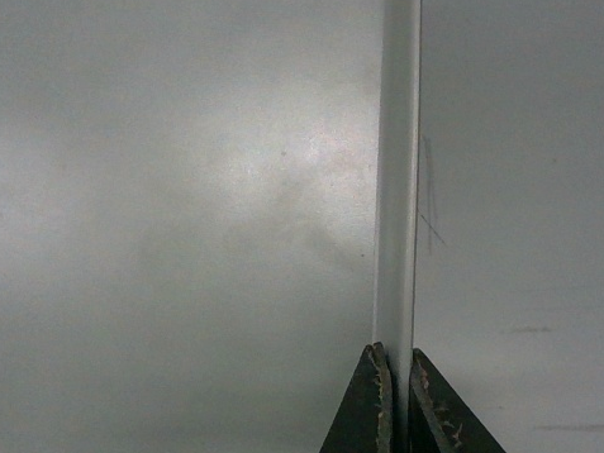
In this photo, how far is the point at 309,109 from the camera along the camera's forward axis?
0.388 feet

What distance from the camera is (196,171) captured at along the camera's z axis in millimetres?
124

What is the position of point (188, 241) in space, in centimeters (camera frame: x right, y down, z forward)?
(-2.7, 0.4, 12.2)

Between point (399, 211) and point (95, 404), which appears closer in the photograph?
point (399, 211)

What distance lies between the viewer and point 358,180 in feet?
0.37

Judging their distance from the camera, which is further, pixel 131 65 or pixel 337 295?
pixel 131 65

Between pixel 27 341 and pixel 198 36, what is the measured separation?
0.285ft

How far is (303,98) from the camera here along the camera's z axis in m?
0.12

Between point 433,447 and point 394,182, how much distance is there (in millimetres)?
50

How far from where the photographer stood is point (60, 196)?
0.13m

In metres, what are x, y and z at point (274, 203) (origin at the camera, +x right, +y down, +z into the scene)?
(-0.006, -0.005, 0.118)

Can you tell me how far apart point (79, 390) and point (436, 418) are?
0.09 metres

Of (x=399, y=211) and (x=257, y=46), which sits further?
(x=257, y=46)

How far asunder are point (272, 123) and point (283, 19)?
0.084 ft

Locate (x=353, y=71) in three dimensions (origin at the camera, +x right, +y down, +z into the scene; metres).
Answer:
(0.012, -0.035, 0.117)

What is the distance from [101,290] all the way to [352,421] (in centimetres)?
7.8

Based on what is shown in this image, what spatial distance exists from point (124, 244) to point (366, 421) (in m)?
0.08

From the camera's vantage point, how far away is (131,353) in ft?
0.40

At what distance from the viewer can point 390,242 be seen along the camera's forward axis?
99mm

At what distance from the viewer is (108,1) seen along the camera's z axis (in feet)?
0.46

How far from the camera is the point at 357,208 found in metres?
0.11
